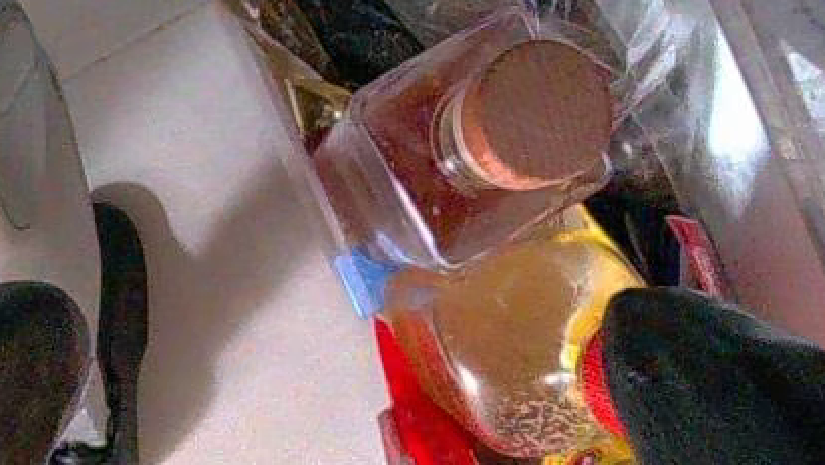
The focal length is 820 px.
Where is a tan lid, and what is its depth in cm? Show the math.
Position in the image: (532, 119)
Edges: (455, 115), (610, 115)
Apparent size = 610 − 455 = 155 px
Actual size ≈ 3.7 cm
Depth = focal length × actual size ÷ apparent size = 820 × 3.7 ÷ 155 = 19.6 cm
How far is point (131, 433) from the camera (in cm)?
58.6
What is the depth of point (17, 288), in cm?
9.4
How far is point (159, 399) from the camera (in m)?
0.59
